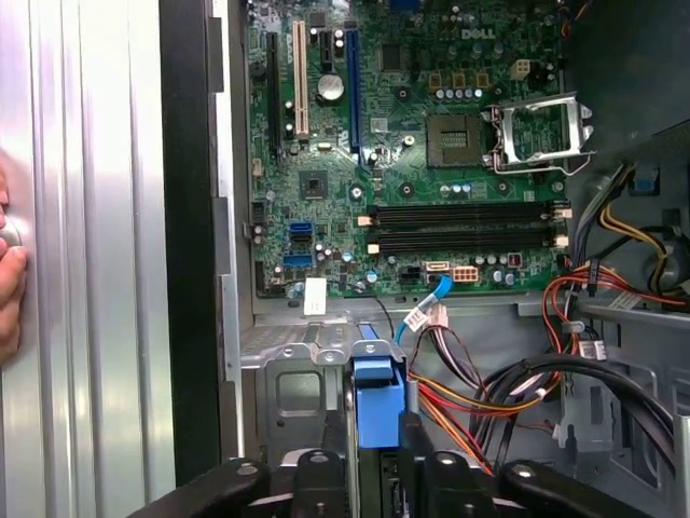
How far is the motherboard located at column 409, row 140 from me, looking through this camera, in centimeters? The motherboard located at column 409, row 140 appears at a camera distance of 33.6 cm.
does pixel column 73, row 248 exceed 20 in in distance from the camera no
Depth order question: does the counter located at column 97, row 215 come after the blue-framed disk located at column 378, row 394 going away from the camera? yes
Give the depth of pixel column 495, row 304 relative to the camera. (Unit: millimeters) Pixel column 495, row 304 is at a depth of 348 mm.
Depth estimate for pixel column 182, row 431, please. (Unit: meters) Along the camera's viewing axis, pixel column 182, row 431 is 0.173 m out.
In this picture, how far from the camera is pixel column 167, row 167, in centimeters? Measured from the camera, pixel column 167, row 167 is 17.4 cm away.
